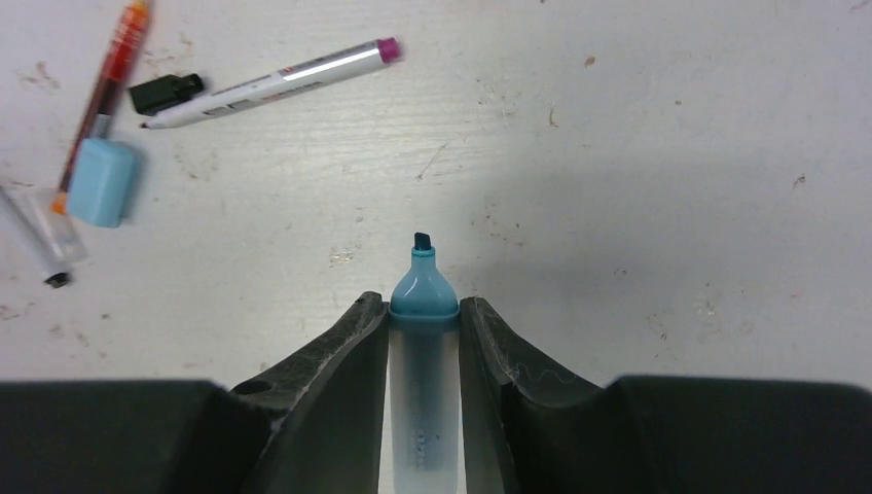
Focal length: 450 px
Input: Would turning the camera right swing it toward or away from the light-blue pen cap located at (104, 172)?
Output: Away from
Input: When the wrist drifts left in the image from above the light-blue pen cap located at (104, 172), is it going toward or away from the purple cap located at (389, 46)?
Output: Away from
